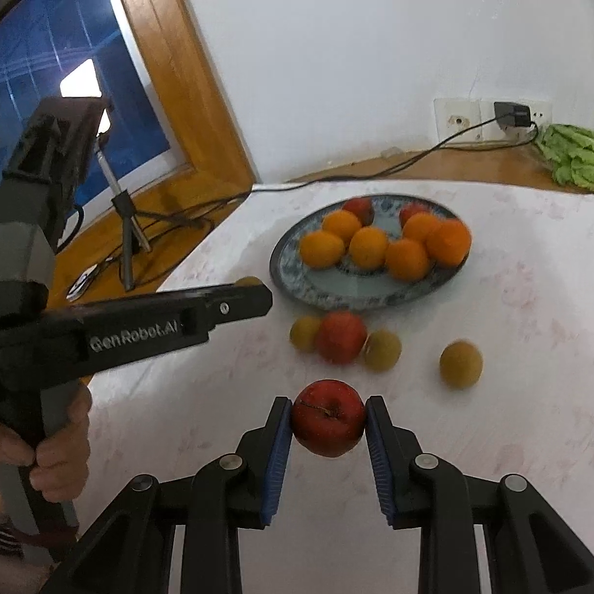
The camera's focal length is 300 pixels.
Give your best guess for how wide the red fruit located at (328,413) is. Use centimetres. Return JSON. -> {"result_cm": 2.8}
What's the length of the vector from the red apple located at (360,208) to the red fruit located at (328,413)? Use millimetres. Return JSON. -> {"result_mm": 221}
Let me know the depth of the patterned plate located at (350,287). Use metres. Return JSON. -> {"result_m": 0.236}
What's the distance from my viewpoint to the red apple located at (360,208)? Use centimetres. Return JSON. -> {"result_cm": 27.0}
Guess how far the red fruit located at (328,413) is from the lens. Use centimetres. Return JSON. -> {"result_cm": 10.6}
